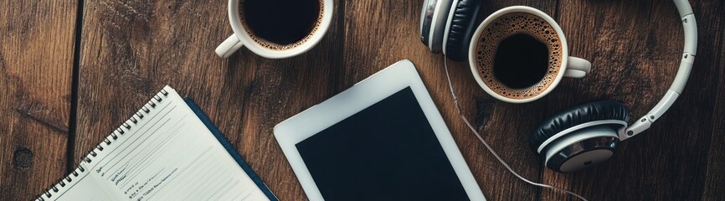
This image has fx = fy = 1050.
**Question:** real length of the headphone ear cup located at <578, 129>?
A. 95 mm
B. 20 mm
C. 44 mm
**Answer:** A.

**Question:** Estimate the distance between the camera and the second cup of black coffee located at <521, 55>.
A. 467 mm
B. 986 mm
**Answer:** B.

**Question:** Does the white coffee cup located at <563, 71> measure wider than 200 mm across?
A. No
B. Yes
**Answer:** A.

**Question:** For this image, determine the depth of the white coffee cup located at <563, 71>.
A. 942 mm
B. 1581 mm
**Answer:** A.

